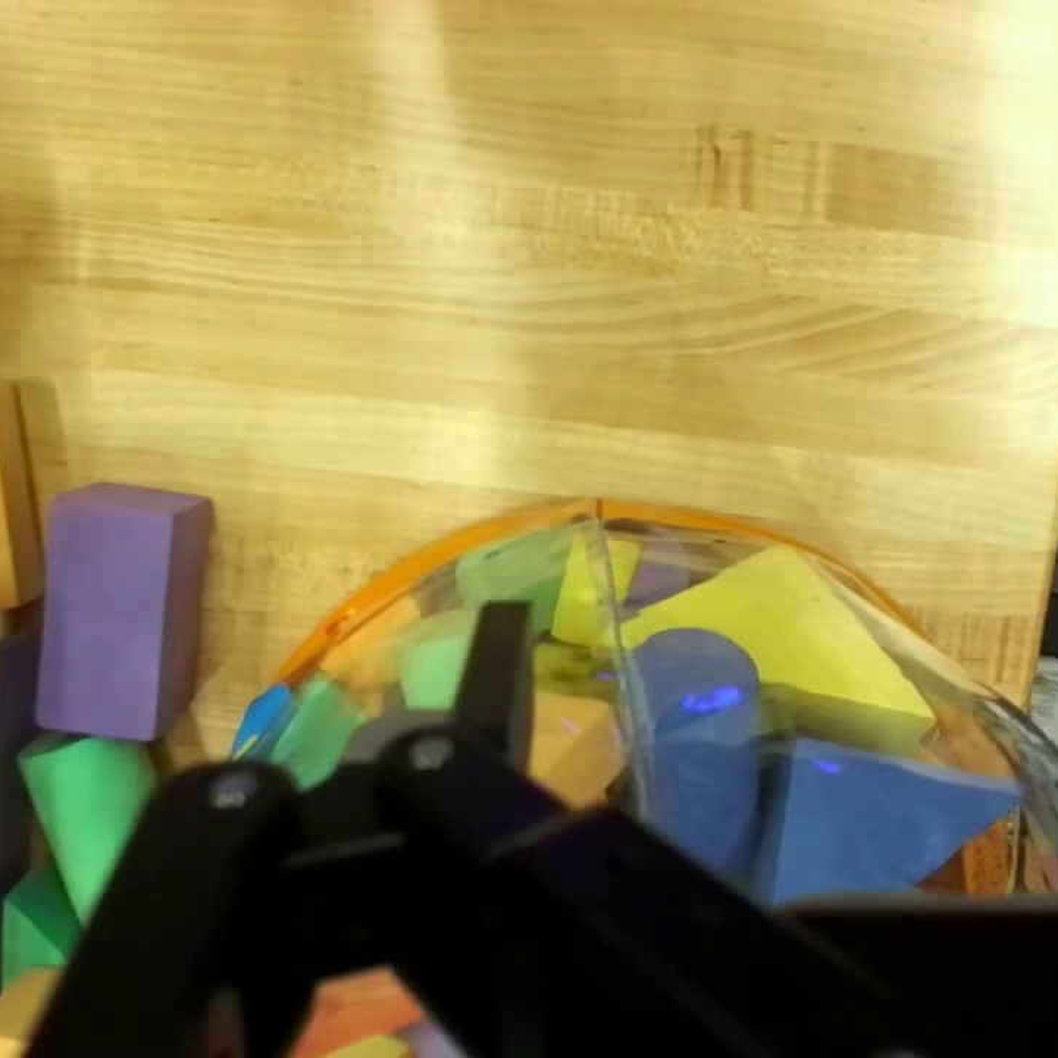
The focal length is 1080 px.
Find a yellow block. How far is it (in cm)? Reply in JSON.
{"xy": [788, 632], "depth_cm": 32.6}
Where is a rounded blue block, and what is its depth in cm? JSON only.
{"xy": [700, 719], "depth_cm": 29.9}
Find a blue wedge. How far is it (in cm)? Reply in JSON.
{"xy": [879, 825], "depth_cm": 30.9}
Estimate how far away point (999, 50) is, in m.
0.374
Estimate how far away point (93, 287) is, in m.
0.365
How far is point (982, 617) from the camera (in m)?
0.403
